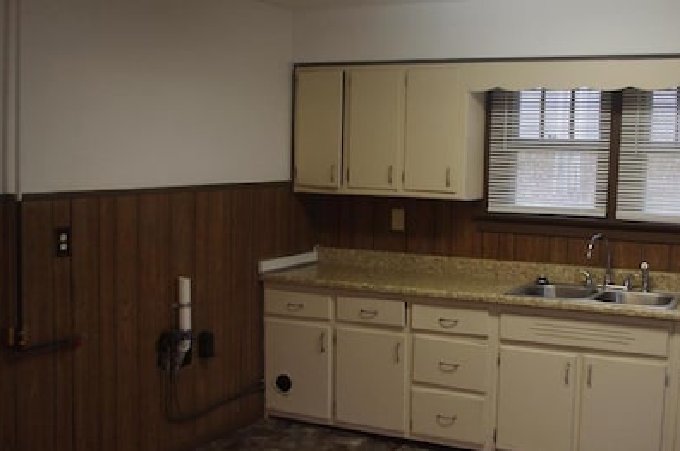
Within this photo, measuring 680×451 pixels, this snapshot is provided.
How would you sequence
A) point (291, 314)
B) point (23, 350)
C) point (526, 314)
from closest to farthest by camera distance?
1. point (23, 350)
2. point (526, 314)
3. point (291, 314)

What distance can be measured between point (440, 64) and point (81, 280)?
2203 millimetres

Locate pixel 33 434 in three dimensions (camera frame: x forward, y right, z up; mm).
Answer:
(3411, -1263, -869)

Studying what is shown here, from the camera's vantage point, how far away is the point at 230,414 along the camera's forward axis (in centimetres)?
451

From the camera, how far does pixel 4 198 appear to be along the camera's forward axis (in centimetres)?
324

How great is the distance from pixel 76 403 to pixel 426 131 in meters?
2.27

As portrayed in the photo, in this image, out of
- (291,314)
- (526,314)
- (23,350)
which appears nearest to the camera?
(23,350)

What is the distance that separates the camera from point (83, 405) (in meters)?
3.64

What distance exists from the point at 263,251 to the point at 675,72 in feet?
8.13

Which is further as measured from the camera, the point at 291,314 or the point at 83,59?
the point at 291,314

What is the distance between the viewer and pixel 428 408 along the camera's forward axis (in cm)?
422

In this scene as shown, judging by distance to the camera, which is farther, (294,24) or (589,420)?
(294,24)

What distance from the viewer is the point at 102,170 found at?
3676 mm

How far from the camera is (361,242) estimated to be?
4.99 meters

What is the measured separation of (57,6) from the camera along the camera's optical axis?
343cm

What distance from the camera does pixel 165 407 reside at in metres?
4.07

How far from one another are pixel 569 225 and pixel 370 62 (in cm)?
150

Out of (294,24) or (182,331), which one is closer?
(182,331)

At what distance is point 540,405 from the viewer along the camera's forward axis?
3.90m

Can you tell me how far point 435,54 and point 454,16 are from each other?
0.23 metres

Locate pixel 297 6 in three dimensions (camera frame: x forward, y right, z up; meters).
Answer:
(4.69, -0.24, 1.29)

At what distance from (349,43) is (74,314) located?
2234 mm

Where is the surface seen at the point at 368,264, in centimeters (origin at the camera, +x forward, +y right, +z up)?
(494, 18, -25)
